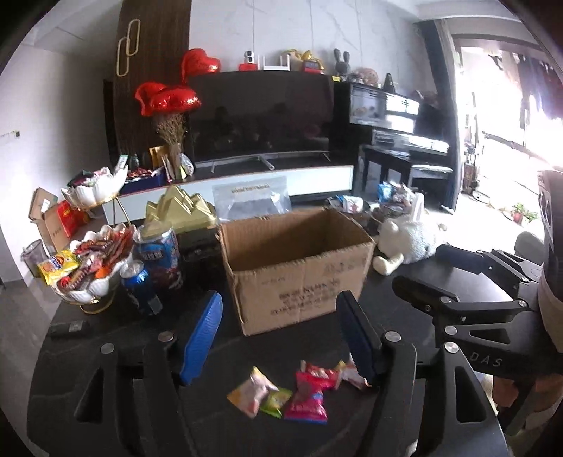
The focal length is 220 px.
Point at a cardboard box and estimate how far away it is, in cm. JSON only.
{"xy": [288, 265], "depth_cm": 28.6}
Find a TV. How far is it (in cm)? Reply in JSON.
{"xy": [263, 111], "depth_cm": 146.1}
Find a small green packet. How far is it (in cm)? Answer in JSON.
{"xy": [272, 406], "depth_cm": 23.1}
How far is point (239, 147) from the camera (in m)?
1.571
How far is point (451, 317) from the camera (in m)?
0.085
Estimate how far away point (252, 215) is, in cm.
58.2
